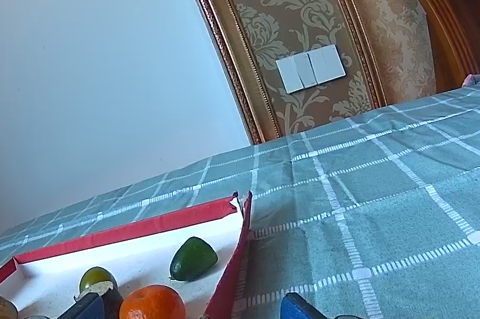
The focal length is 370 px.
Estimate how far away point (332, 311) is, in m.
0.207
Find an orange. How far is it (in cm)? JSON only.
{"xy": [151, 308], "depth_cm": 23.3}
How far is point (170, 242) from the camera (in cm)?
38.6
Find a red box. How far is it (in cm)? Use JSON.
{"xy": [40, 279], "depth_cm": 42.9}
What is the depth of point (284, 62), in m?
0.852
